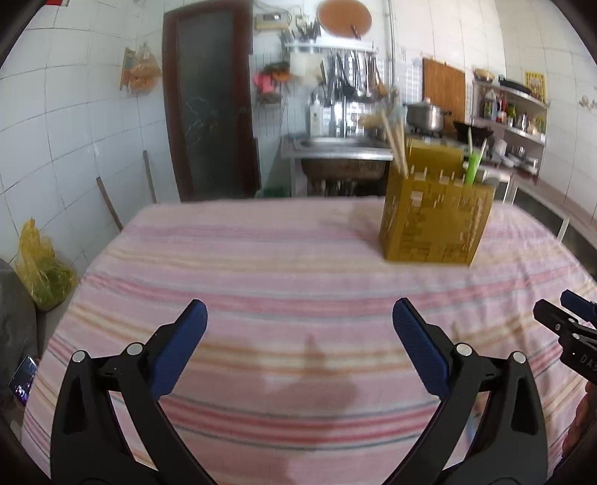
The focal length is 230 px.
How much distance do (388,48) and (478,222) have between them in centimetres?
155.8

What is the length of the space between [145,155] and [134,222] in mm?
1386

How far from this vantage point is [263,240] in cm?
35.6

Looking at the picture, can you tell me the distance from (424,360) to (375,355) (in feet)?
0.448

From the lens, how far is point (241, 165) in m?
1.539

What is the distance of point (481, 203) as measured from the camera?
0.240 meters

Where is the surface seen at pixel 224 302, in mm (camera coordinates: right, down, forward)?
(-85, 75, 249)

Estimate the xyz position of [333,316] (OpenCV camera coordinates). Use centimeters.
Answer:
(3.7, 8.4, 23.4)

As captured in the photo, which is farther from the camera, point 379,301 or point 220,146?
point 220,146

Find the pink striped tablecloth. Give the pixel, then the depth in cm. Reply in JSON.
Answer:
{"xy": [261, 261], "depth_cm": 31.3}

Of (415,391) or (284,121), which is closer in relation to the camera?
(415,391)

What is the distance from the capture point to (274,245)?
13.51 inches

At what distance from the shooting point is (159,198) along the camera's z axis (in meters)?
1.593

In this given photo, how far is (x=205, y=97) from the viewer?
4.134ft

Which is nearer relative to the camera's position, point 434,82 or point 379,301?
point 379,301

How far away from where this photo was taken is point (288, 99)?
1296 millimetres

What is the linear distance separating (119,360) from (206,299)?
0.207 metres

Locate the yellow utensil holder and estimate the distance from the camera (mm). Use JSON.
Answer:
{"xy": [435, 220], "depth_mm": 268}

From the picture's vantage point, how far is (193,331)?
9.1 cm
